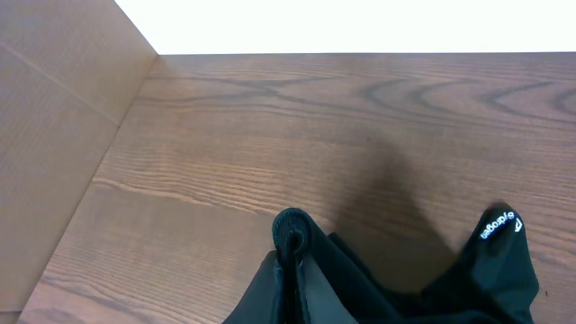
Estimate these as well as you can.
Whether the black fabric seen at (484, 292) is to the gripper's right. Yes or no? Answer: Yes
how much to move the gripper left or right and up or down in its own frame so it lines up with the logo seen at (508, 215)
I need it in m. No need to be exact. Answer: 0.28 m right, 0.15 m down
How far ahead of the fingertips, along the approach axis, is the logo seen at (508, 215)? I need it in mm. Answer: 237 mm
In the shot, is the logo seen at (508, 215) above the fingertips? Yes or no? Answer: Yes
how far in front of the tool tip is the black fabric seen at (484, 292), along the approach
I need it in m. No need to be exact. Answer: 0.18 m
